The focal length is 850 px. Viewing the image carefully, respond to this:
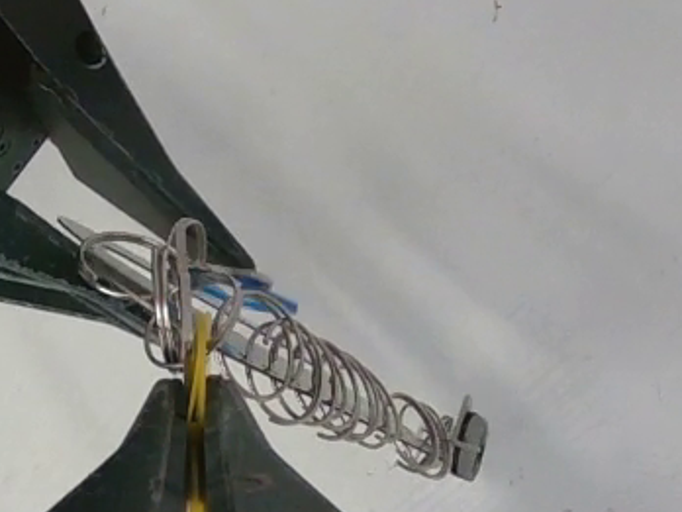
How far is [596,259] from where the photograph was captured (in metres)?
0.399

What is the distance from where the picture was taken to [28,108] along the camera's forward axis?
211 millimetres

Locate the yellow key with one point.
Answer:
(200, 356)

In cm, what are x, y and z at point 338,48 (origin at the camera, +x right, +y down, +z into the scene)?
(-0.4, -11.1, 46.3)

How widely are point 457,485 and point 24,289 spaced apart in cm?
23.3

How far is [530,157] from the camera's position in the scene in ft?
1.374

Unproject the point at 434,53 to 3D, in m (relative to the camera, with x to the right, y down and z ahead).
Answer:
(0.045, -0.102, 0.447)

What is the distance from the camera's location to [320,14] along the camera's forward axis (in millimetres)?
472

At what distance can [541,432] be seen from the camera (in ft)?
1.268

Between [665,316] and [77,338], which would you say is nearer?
[665,316]

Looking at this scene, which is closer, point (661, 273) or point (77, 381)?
point (661, 273)

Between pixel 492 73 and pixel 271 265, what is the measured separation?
5.68 inches

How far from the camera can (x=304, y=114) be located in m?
0.459

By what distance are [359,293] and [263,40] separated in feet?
0.517

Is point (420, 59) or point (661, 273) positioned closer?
point (661, 273)

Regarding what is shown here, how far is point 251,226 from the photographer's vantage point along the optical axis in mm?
452

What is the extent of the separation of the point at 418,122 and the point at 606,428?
6.69 inches

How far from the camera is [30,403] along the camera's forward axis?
1.529 feet
